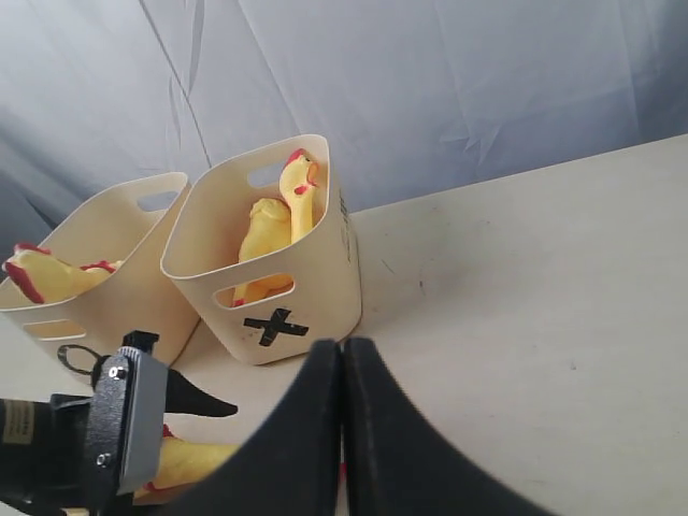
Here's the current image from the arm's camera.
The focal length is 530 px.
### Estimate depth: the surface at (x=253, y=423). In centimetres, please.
51.4

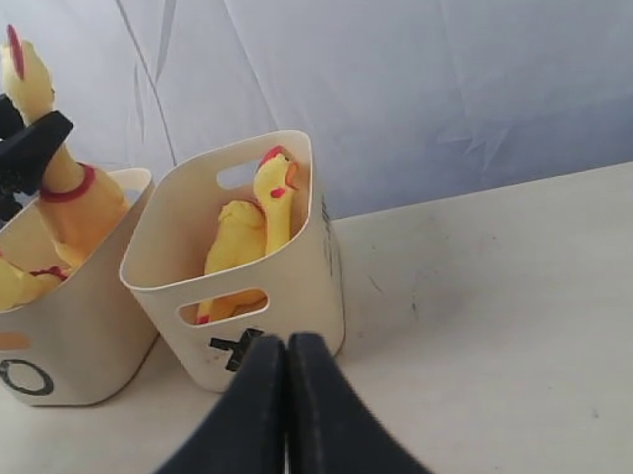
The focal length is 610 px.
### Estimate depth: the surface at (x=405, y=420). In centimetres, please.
49.3

